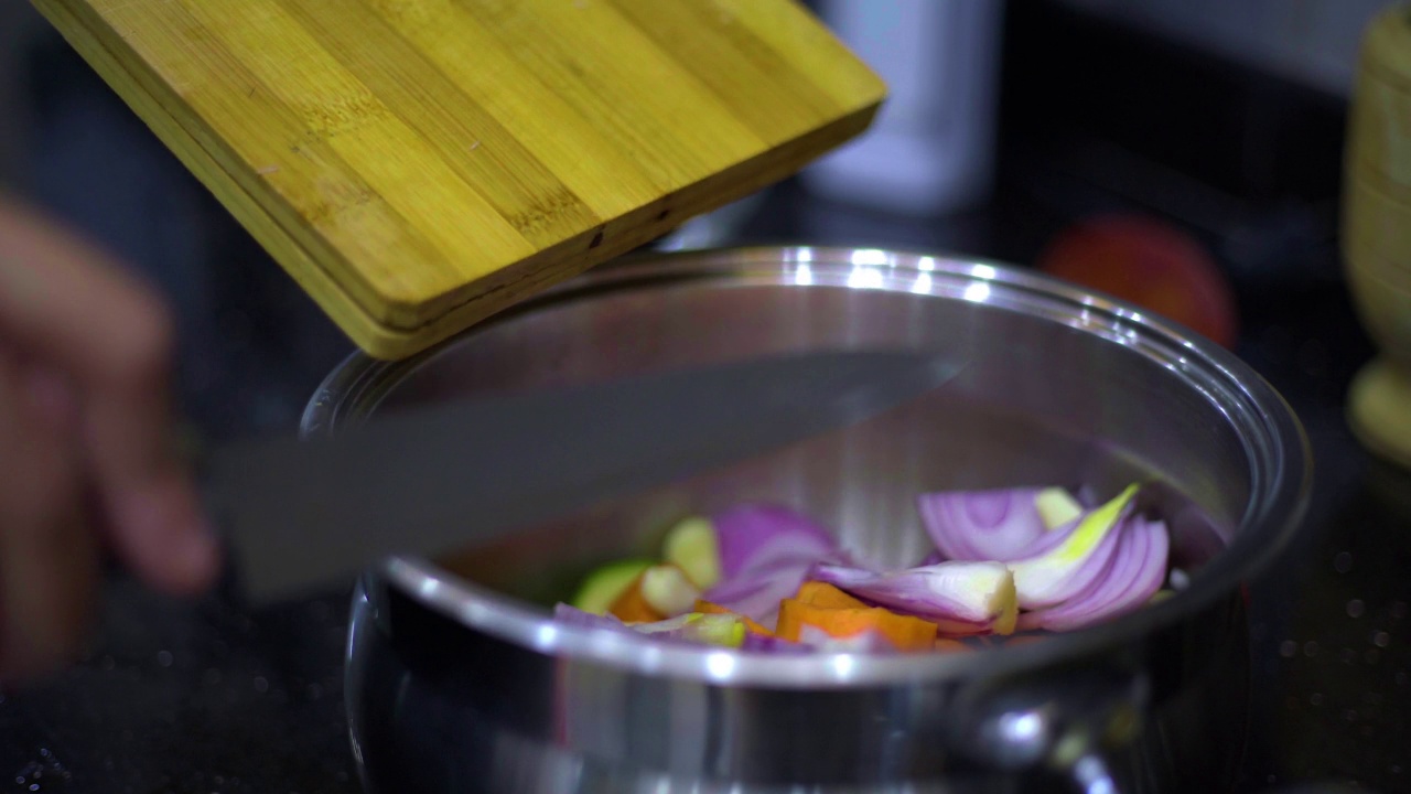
Q: How much depth separates the surface at x=366, y=397 from the red fruit in background at pixel x=1148, y=271? Use a full sentence.
A: Relative to the camera, the red fruit in background at pixel x=1148, y=271 is deeper than the surface at x=366, y=397 by 30.2 centimeters.
Q: Tell me the distance from the camera to the surface at x=66, y=675. Use a full sentence.
A: The distance from the camera to the surface at x=66, y=675 is 58.0 centimeters.
Q: How far is the surface at x=988, y=518 from where the picture was taken? Use a full sentence.
A: The camera sees the surface at x=988, y=518 at a depth of 54.7 centimeters.
